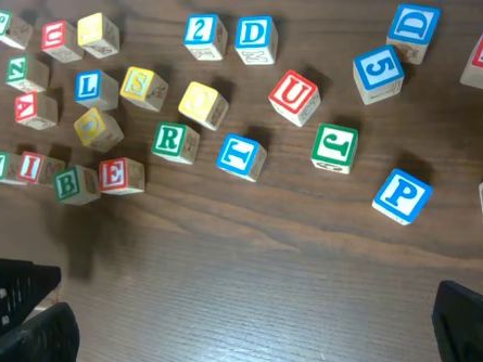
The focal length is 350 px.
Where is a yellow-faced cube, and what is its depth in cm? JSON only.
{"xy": [140, 88], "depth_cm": 33.3}
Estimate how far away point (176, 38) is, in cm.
36.6
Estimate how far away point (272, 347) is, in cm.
29.2
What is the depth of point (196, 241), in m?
0.326
